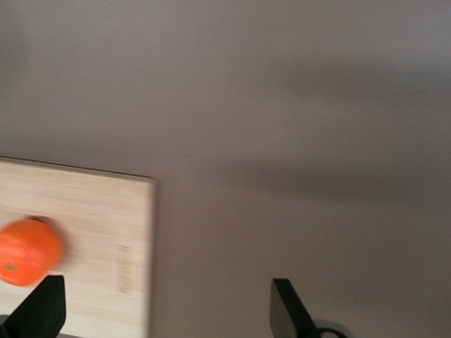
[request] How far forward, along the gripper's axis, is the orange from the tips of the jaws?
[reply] 0.198 metres.
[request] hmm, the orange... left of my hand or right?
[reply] Left.
